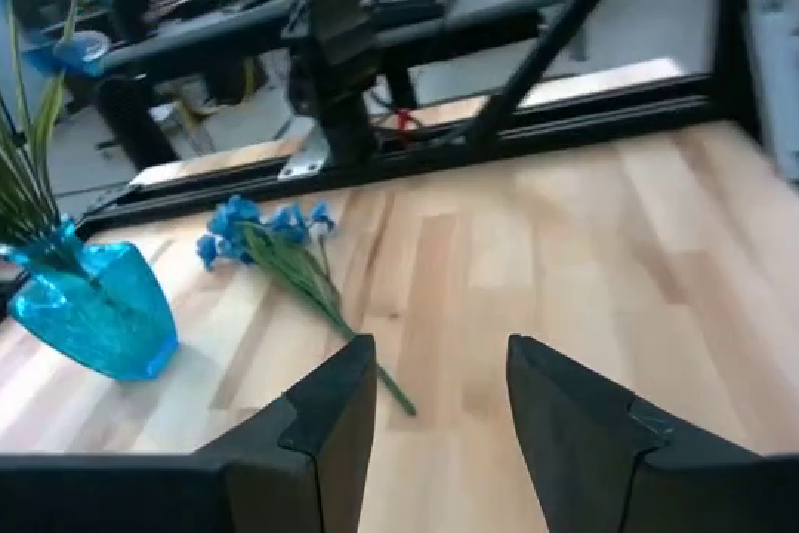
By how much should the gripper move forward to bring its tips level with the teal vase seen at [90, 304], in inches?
7.9 inches along the approach axis.
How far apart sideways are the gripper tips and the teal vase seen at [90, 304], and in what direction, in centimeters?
Estimate: 22.1 centimeters left.
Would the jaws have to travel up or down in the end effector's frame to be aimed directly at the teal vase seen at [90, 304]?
It's down.
